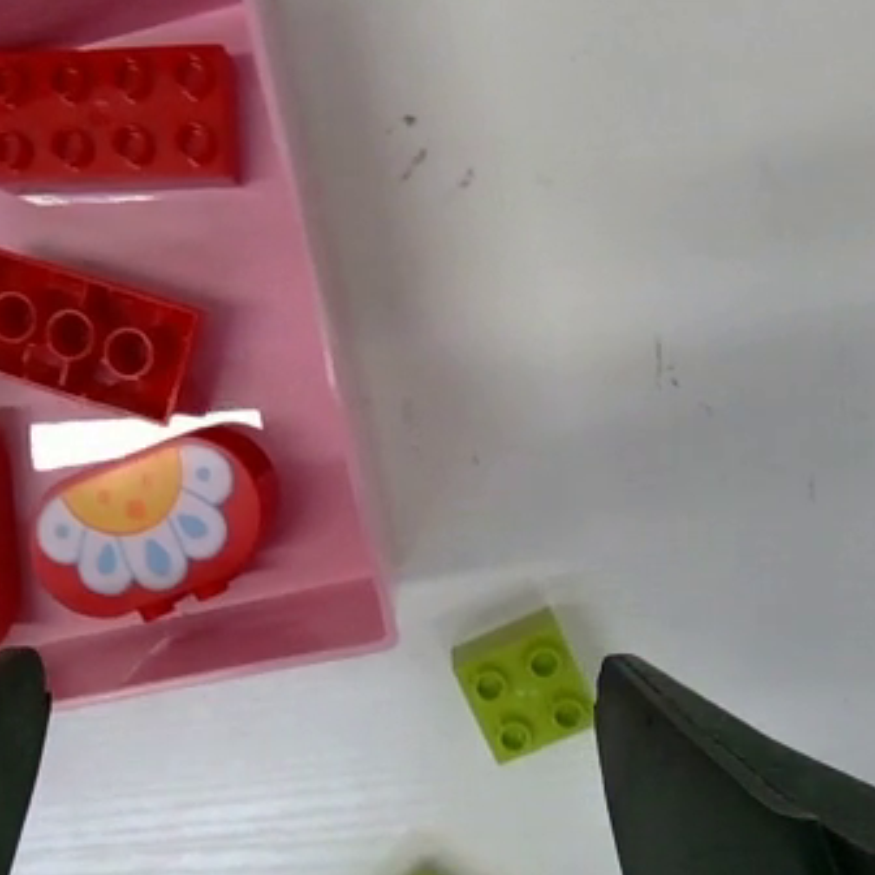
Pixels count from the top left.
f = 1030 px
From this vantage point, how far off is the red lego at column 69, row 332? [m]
Approx. 0.268 metres
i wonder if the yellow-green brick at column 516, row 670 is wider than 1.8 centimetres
Yes
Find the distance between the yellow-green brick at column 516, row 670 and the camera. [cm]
Approx. 28.1 centimetres
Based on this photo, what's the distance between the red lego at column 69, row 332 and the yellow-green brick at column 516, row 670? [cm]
Approx. 15.0 centimetres
